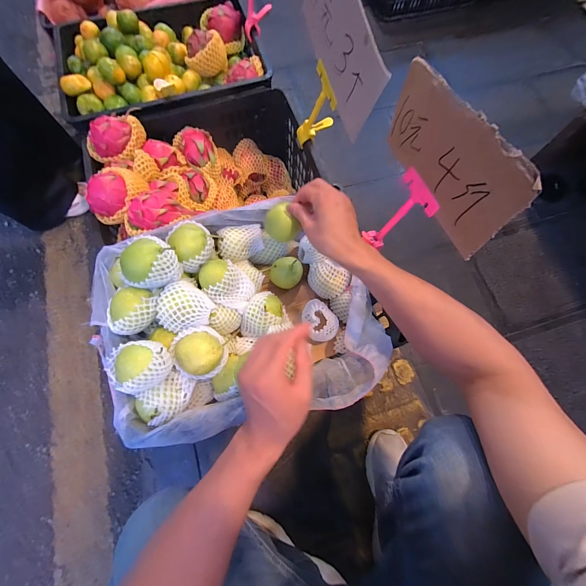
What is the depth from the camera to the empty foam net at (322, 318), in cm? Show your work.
Opposite edges: (310, 300), (329, 340)
Real span across the line of sight ≈ 8.1 cm
Apparent span = √((329 - 310)² + (340 - 300)²) = 44 px
Focal length ≈ 270 px
Depth = focal length × real span / apparent span = 270 × 8.1 / 44 = 49.7 cm
